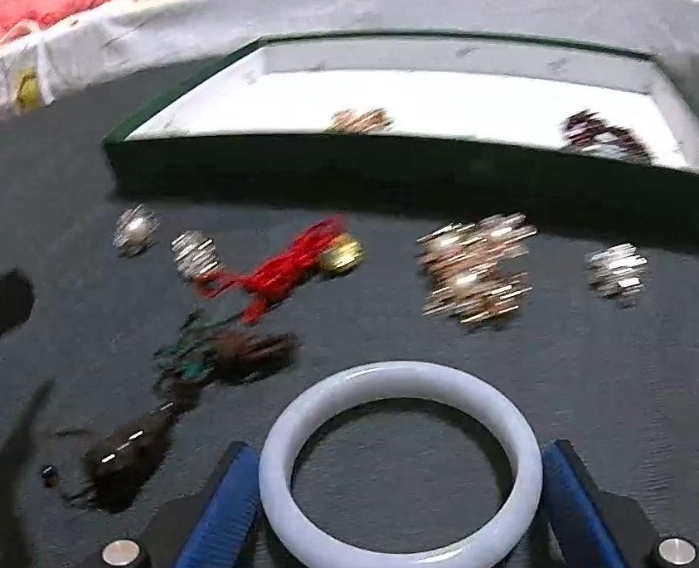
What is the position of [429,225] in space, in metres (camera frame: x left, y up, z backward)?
(-0.034, 0.025, -0.218)

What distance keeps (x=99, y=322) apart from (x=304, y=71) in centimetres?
30.3

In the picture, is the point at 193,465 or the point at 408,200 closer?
the point at 193,465

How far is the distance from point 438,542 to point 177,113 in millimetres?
314

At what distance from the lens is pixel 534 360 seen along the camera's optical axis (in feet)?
0.508

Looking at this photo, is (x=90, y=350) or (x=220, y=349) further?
(x=90, y=350)

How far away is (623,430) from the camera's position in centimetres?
12.9

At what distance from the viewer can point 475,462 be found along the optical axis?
130 millimetres

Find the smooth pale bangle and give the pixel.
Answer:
(403, 476)

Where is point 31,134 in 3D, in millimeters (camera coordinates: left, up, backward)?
(349, 167, -463)

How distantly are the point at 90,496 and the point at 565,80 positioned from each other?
0.393 m

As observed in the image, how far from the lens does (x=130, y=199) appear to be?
0.279 m

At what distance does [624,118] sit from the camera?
29.2cm

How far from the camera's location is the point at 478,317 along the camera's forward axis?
0.552 feet

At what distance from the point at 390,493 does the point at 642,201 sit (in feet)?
0.512

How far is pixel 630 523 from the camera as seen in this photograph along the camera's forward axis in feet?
0.241

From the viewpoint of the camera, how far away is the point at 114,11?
0.703 m

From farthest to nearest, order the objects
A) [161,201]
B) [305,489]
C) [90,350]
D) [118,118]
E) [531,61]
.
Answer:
1. [118,118]
2. [531,61]
3. [161,201]
4. [90,350]
5. [305,489]

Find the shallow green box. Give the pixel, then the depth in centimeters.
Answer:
(403, 177), 22.1 centimeters
